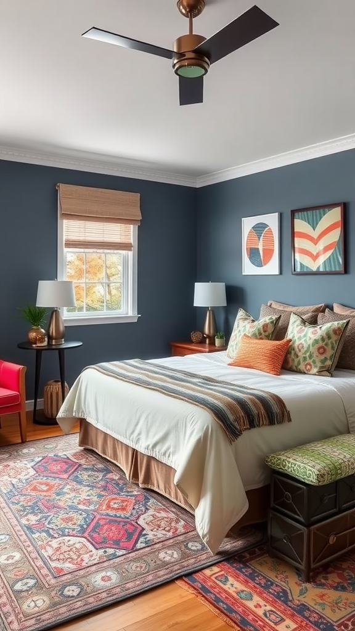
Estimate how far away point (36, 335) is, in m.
4.641
